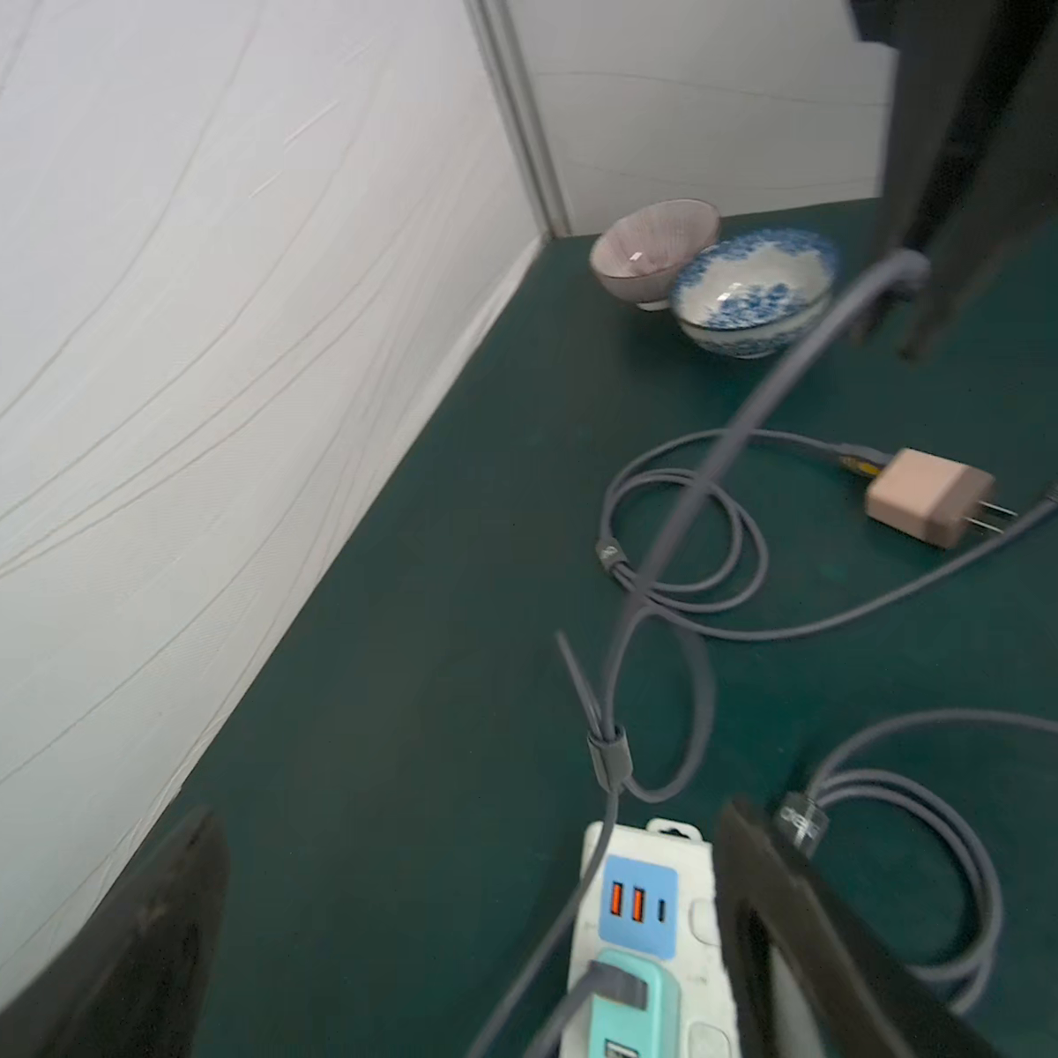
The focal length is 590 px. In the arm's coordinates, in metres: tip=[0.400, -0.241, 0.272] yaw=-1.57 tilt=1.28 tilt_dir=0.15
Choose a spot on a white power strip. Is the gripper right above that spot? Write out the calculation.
White power strip: at (644, 912)
Going straight down, the gripper lands at: (688, 1018)
Error right in the image ≈ -0.010 m
Error up in the image ≈ 0.036 m
Image right, in the arm's axes = (cos(yaw), sin(yaw)) = (cos(-1.57), sin(-1.57)) = (0.001, -1.000)
Image up, in the arm's axes = (-sin(yaw), cos(yaw)) = (1.000, 0.001)
Move = error right × image right + error up × image up = -0.010 × (0.001, -1.000) + 0.036 × (1.000, 0.001) = (0.036, 0.010) m
Goal = tip + move = (0.400, -0.241) + (0.036, 0.010) = (0.436, -0.231) m
Distance to move = √(0.036² + 0.010²) = 0.037 m
Lined up (within 0.02 m)? 0.037 ≥ 0.02, so no
